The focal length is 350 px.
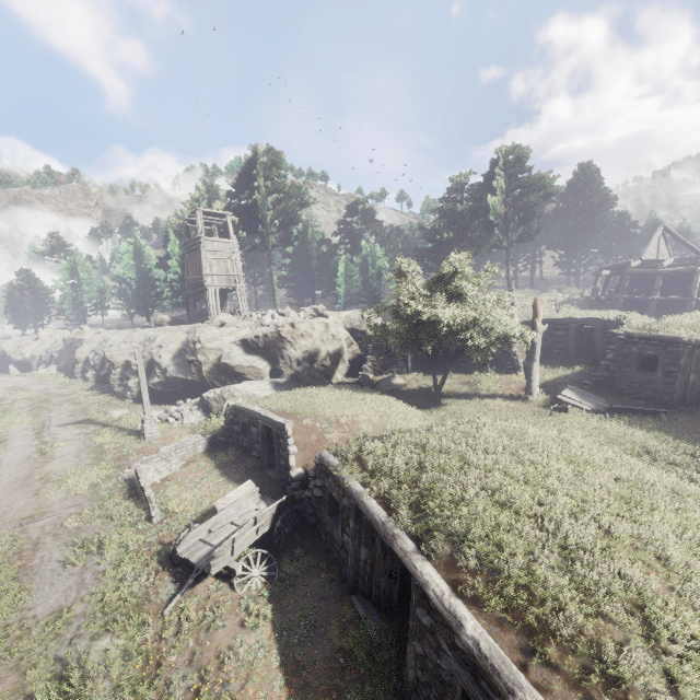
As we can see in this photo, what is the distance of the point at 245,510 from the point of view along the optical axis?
10922 mm

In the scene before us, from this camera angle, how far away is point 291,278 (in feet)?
143

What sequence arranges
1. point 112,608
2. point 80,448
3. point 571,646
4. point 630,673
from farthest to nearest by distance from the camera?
point 80,448
point 112,608
point 571,646
point 630,673

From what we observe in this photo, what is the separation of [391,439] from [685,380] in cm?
1282

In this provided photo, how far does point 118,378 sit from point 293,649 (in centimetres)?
2422

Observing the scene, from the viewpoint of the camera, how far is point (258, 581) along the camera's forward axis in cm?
920

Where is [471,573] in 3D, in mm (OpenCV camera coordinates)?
(2008, 3682, 5762)

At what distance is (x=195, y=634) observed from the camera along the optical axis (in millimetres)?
7953

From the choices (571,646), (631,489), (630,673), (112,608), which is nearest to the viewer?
(630,673)

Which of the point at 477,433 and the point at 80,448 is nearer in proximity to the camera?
the point at 477,433

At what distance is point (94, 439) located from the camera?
17594 mm

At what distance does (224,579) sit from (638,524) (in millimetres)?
9567

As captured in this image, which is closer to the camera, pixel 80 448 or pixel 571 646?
pixel 571 646

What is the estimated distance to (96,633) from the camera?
7.92 meters

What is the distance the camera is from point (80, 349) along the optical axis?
106ft

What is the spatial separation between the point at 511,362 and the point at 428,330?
6582mm

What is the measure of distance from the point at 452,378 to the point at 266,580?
14716 mm

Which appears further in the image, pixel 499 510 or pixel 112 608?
pixel 112 608

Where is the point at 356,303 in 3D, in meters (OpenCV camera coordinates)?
(0.61, -4.70, 35.38)

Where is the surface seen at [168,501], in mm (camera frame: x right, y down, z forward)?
(-6570, 5498, 12703)

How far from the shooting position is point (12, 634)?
314 inches

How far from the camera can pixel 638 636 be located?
14.9 feet

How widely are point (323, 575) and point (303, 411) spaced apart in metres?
5.81
